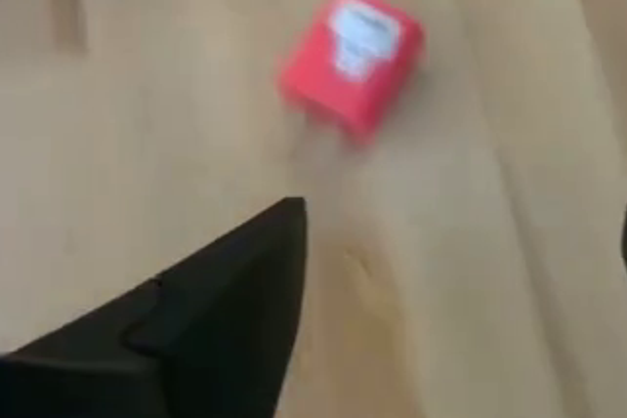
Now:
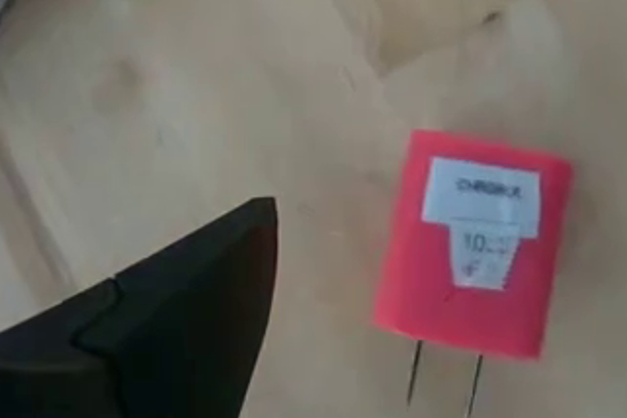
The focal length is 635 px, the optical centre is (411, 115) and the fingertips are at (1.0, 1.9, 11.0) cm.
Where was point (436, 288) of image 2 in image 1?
[322, 66]
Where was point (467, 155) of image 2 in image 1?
[365, 2]
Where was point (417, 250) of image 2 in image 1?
[319, 41]
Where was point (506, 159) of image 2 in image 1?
[387, 13]
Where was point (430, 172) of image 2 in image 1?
[341, 4]
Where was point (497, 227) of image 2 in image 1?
[368, 45]
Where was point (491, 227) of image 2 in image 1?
[365, 44]
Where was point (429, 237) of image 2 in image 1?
[328, 37]
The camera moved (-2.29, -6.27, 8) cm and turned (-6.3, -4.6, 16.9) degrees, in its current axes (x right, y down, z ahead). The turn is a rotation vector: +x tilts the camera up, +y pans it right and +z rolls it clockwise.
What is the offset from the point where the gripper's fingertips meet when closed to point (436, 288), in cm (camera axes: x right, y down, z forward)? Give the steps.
Same point in image 1: (322, 66)
Lens distortion: small
Without the rotation = (322, 66) rotated by (6.3, 4.6, -16.9) degrees = (351, 17)
Shift in y = 17 - 288 = -271 px
Pixels from centre = 17 - 115 = -98 px
Depth = (focal length · move down - pixels from centre · move ahead) / shift = (635 · (-6.27) - (-98) · 8) / (-271) = (-3981.45 - (-784)) / (-271) = -3197.45 / (-271) = 11.8 cm
Right of the camera = (x - centre x) · depth / focal length = (436 - 411) · 11.8 / 635 = 0.5 cm
Down from the camera = (y - centre y) · depth / focal length = (288 - 115) · 11.8 / 635 = 3.2 cm
From the fingertips = (right, down, depth) - fingertips = (0.5, 3.2, 11.8) - (1.0, 1.9, 11.0) = (-0.5, 1.3, 0.8) cm
Between the fingers? maybe
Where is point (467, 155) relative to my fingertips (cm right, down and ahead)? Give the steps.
Same point in image 1: (365, 2)
Lens distortion: small
Without the rotation = (365, 2) rotated by (6.3, 4.6, -16.9) degrees = (373, -59)
Shift in y = -59 - 155 = -214 px
Pixels from centre = -59 - 115 = -174 px
Depth = (focal length · move down - pixels from centre · move ahead) / shift = (635 · (-6.27) - (-174) · 8) / (-214) = (-3981.45 - (-1392)) / (-214) = -2589.45 / (-214) = 12.1 cm
Right of the camera = (x - centre x) · depth / focal length = (467 - 411) · 12.1 / 635 = 1.1 cm
Down from the camera = (y - centre y) · depth / focal length = (155 - 115) · 12.1 / 635 = 0.8 cm
From the fingertips = (right, down, depth) - fingertips = (1.1, 0.8, 12.1) - (1.0, 1.9, 11.0) = (0.1, -1.1, 1.1) cm
Between the fingers? maybe
